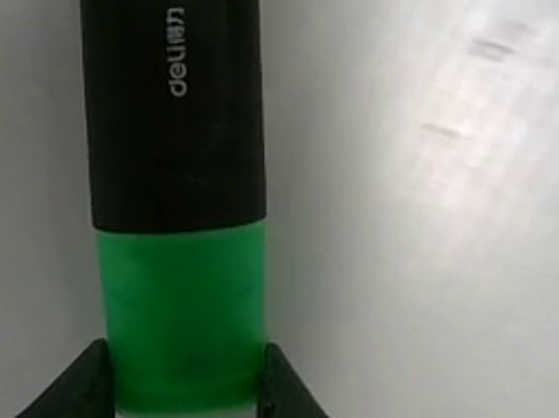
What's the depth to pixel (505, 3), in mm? ~135 millimetres
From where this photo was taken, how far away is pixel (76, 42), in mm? ~139 millimetres
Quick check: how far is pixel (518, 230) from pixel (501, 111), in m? ~0.020 metres
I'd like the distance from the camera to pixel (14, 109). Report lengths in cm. ~14.2 centimetres
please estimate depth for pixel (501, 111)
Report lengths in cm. ~13.9 centimetres
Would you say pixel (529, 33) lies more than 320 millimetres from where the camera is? nope
